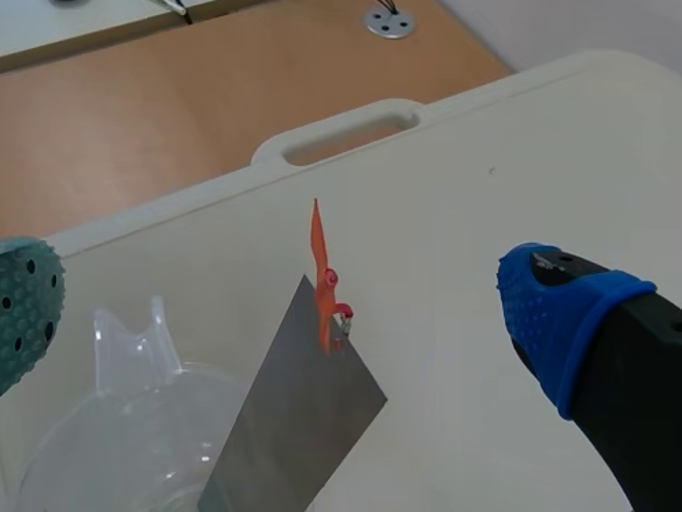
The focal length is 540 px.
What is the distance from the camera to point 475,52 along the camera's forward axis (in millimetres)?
761

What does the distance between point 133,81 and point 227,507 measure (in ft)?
2.07

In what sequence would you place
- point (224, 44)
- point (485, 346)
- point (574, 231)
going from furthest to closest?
1. point (224, 44)
2. point (574, 231)
3. point (485, 346)

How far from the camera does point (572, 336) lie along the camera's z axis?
91 millimetres

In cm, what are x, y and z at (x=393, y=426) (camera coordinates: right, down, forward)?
(2.6, 8.4, 26.7)

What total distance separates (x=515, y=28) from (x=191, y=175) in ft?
1.54

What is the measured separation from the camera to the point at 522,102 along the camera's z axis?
39.0 centimetres

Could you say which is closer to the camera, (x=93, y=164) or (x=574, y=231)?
(x=574, y=231)

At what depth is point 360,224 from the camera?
327 mm

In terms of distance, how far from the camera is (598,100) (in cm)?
39.7

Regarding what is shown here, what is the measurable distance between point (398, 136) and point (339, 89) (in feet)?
1.22

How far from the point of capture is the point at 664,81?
1.354ft

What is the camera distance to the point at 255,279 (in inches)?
11.96

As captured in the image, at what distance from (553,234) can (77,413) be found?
0.28 m

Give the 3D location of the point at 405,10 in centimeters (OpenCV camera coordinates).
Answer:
(9.7, -37.1, 80.3)

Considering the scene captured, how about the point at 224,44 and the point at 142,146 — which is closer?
the point at 142,146

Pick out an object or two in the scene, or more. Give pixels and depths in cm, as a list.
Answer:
- metal plate [294,435]: 15.6 cm

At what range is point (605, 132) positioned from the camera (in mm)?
381
